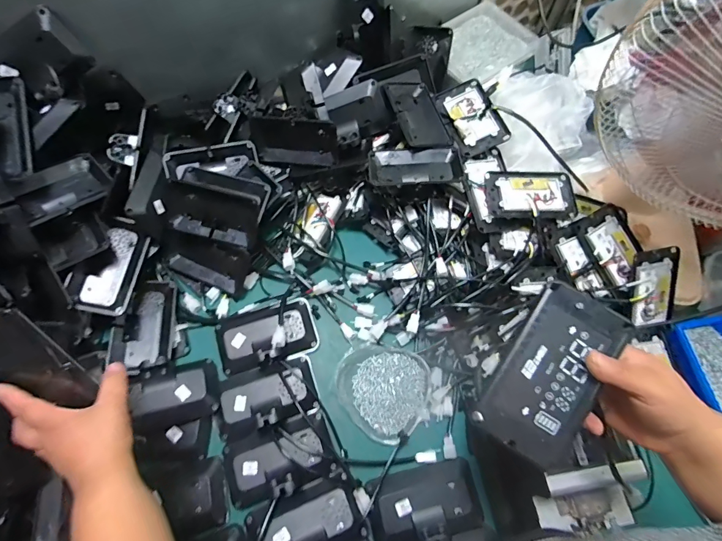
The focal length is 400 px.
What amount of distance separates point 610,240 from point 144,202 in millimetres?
771

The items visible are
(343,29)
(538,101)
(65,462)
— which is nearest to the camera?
(65,462)

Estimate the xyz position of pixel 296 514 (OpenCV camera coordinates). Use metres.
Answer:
(-0.090, 0.340, 0.556)

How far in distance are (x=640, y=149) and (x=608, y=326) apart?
37.1 cm

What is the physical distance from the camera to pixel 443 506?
57.3cm

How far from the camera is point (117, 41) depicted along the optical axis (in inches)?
26.75

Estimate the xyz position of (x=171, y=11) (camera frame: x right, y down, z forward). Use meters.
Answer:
(-0.333, -0.455, 0.702)

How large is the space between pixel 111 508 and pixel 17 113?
1.871 ft

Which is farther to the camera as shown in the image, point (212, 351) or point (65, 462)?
point (212, 351)

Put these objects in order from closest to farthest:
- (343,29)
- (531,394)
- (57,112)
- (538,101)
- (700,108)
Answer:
(531,394) → (700,108) → (57,112) → (538,101) → (343,29)

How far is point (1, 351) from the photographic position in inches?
16.55

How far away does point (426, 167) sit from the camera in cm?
69.4

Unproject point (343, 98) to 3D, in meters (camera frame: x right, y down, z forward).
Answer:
(-0.031, -0.311, 0.722)

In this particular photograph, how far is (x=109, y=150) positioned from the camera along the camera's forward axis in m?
0.65

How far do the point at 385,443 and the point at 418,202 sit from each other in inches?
15.59

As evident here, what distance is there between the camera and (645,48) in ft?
1.75

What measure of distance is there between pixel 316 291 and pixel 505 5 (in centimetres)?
78.9

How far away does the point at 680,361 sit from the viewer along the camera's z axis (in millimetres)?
646

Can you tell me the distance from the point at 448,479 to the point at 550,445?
0.933 feet

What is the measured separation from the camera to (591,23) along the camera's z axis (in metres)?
0.83

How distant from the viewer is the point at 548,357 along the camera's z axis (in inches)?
14.30

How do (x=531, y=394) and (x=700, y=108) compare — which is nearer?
(x=531, y=394)

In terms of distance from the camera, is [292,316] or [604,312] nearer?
[604,312]
